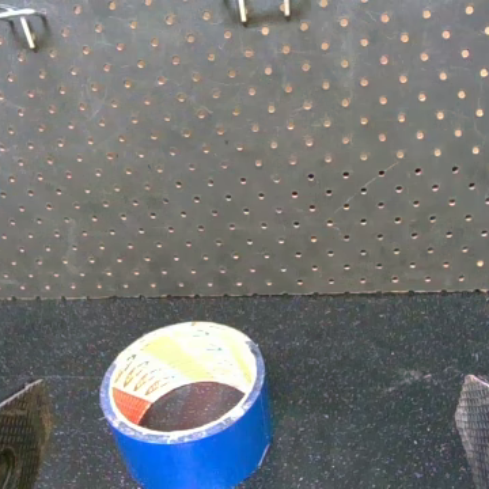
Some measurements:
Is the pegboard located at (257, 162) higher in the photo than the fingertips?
Yes.
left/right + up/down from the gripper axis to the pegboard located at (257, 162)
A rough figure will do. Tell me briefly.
Go 3 millimeters to the left and 26 millimeters down.
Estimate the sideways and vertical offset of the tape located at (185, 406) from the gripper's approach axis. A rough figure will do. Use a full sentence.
It's 48 millimeters to the left and 154 millimeters down in the gripper's frame.
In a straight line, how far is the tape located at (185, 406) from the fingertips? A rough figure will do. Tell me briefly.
The tape located at (185, 406) is 208 millimeters away.
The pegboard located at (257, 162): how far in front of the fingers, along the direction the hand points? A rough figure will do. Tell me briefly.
Roughly 248 millimeters.
